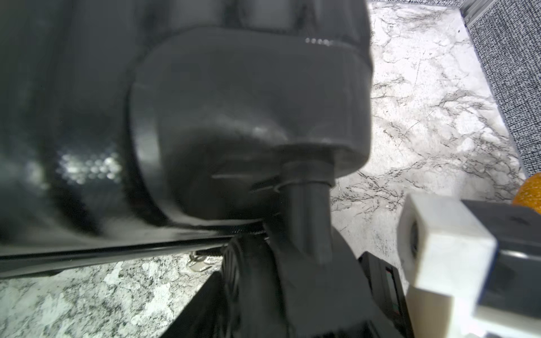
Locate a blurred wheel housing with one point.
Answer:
(248, 117)

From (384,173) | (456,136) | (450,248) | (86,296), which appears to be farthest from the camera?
(456,136)

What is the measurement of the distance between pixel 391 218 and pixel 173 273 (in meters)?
0.282

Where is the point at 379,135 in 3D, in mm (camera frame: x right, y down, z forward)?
(158, -50, 286)

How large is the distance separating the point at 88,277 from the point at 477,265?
31.4 centimetres

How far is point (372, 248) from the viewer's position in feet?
0.813

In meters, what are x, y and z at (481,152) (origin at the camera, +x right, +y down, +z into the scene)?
(0.333, -0.027, 0.303)

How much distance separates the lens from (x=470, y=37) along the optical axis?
1.187 ft

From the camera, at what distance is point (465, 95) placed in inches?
12.82

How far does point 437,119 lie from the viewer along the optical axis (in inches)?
12.08

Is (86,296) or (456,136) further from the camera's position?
(456,136)

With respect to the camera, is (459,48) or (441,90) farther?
(459,48)

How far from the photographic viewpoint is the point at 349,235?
24.8cm

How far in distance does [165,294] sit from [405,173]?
343 millimetres

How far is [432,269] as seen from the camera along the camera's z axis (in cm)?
6.9

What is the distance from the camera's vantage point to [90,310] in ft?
0.650

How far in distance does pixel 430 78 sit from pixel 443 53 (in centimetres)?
6.6

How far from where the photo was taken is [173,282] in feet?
0.696
